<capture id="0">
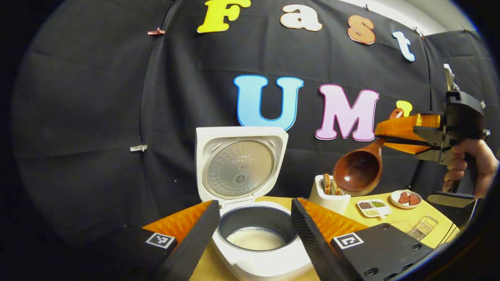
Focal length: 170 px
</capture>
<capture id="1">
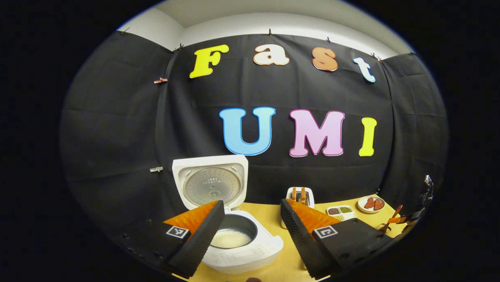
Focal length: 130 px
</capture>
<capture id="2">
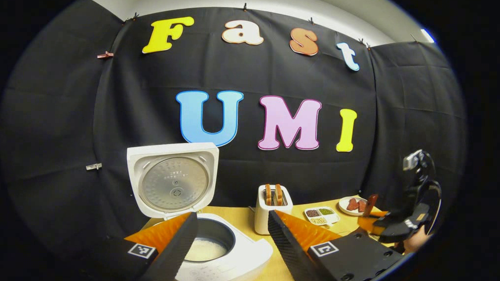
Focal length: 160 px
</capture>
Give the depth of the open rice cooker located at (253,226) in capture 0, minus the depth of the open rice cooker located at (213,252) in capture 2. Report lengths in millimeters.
120mm
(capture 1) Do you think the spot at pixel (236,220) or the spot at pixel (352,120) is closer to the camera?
the spot at pixel (236,220)
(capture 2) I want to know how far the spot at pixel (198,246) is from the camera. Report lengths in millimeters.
~371mm
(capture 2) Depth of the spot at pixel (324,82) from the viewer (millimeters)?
~827mm
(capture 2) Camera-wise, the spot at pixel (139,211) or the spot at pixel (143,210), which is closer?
the spot at pixel (143,210)
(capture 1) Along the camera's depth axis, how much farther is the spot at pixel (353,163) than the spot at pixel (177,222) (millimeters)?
~590mm
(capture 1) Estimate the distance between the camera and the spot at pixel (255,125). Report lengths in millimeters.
~748mm
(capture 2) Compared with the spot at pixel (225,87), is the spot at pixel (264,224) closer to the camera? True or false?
true
